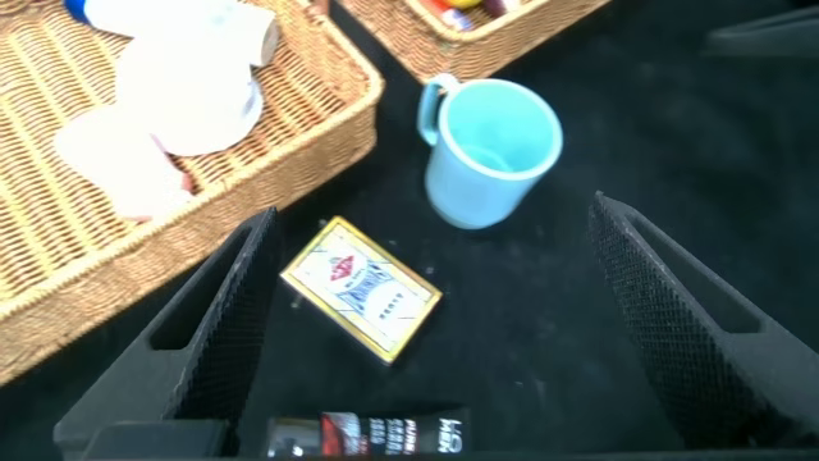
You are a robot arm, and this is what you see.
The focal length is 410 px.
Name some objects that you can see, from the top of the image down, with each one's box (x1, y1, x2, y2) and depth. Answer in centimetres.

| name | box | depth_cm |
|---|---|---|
| wicker basket | [0, 0, 383, 384] | 28.8 |
| wicker basket | [338, 0, 609, 83] | 36.7 |
| light blue mug | [417, 74, 563, 229] | 32.3 |
| playing card box | [282, 216, 441, 364] | 28.8 |

